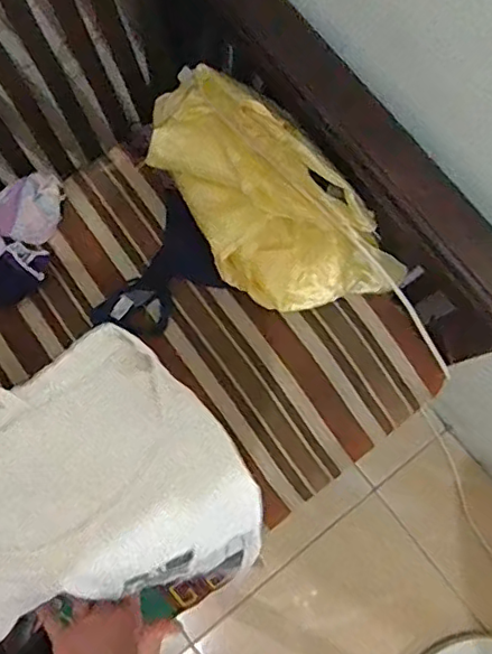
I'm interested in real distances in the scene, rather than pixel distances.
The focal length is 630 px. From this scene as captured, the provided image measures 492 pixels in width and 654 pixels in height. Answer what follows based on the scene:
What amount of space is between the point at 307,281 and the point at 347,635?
683 millimetres

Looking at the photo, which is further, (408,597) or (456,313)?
(408,597)

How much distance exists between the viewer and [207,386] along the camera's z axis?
2.485 ft

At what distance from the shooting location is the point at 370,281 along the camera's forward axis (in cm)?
75.2

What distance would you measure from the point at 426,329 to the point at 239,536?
44.8cm

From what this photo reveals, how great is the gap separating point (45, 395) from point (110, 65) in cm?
52.2

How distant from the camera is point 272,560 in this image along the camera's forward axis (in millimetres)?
1113

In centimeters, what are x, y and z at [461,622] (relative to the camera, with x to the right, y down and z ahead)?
(35.3, 48.5, 108.6)

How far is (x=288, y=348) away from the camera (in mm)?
767

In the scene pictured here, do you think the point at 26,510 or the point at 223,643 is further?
the point at 223,643

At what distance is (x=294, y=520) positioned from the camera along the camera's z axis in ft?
3.69

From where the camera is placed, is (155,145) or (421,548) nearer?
(155,145)

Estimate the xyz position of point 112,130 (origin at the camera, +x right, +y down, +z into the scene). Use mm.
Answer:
(-170, -251, 778)

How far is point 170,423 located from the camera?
36.5 cm

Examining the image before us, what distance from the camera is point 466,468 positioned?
115.3cm

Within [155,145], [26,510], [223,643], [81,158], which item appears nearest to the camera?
[26,510]

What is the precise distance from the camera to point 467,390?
114.5cm

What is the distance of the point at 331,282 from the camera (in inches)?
28.83

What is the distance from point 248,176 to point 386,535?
733mm

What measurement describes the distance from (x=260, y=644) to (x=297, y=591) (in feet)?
0.34

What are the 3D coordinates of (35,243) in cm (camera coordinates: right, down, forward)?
(-25.6, -10.2, 74.4)

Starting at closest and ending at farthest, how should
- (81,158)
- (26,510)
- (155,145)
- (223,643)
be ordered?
(26,510)
(155,145)
(81,158)
(223,643)

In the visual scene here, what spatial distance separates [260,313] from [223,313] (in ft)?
0.15
